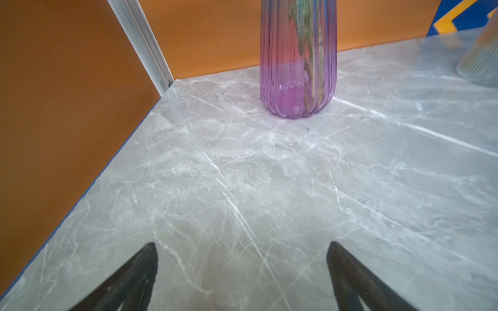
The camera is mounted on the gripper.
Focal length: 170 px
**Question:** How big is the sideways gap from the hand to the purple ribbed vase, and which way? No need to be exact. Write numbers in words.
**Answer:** seventy millimetres to the right

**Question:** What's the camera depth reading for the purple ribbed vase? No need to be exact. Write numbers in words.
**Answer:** two hundred nine millimetres

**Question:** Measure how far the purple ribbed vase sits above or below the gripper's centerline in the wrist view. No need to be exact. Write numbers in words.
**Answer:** ninety millimetres up

